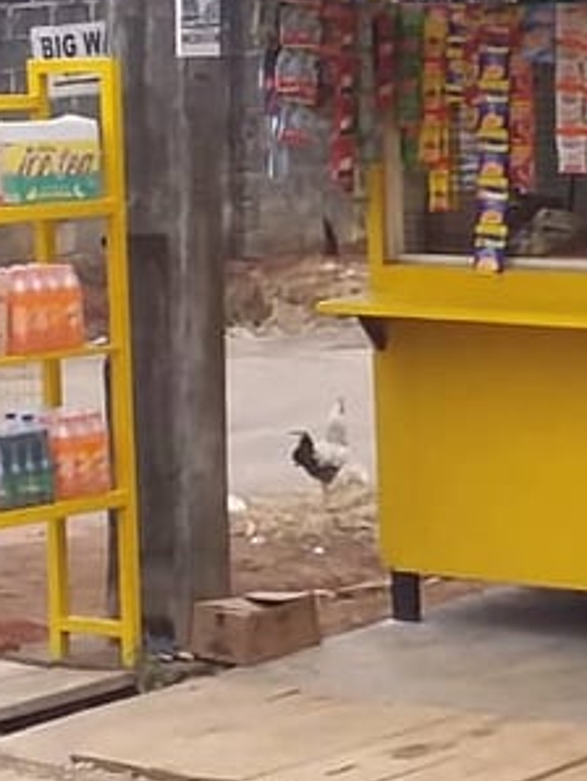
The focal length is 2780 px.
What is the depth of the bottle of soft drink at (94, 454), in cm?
839.1
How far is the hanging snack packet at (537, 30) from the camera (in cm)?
861.7
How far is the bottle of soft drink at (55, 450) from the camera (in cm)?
829.7
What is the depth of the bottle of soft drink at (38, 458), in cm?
820.3
